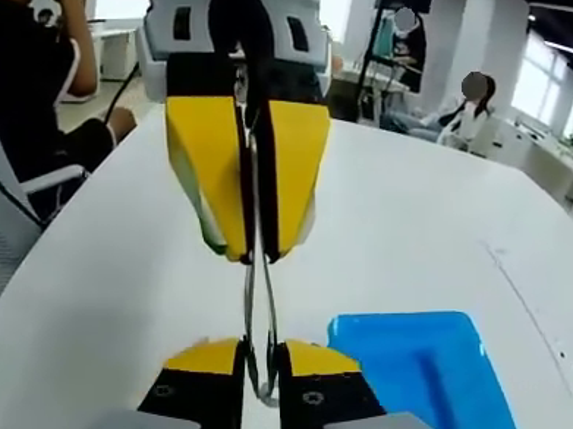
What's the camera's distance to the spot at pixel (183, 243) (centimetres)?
29.2 centimetres
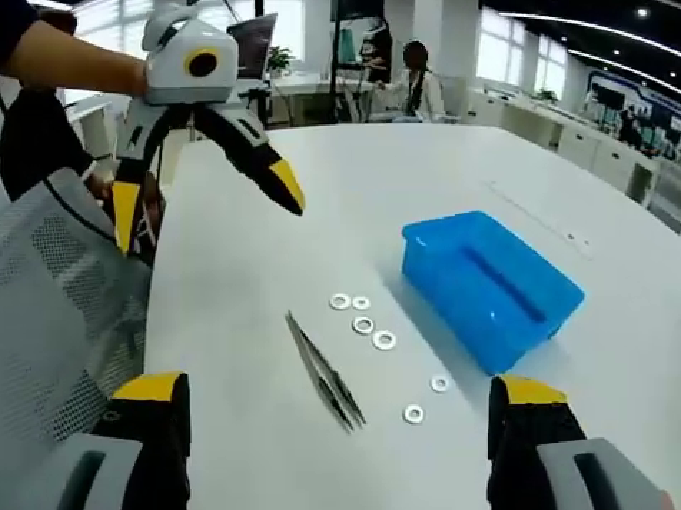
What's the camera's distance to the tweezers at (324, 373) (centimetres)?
22.4 centimetres
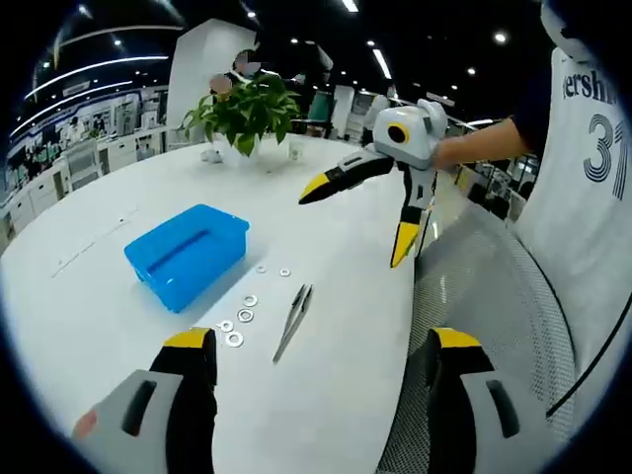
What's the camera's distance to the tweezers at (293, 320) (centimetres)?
23.8 centimetres
